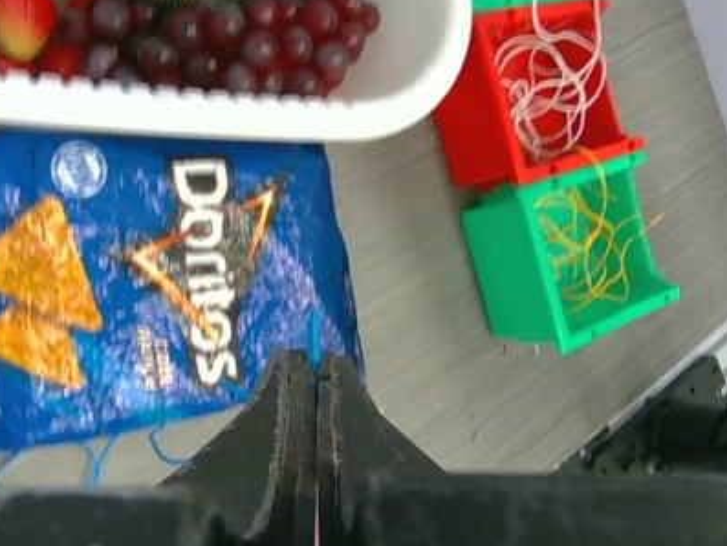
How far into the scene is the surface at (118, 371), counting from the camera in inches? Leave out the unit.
15.6
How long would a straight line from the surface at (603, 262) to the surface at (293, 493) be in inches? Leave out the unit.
22.8
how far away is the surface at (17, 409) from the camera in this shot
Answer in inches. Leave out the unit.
14.2
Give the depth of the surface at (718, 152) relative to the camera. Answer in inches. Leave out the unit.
29.8
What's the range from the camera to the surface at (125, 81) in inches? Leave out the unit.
14.3
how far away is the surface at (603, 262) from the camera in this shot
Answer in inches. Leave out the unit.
24.3
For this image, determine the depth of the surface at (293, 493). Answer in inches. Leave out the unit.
3.1
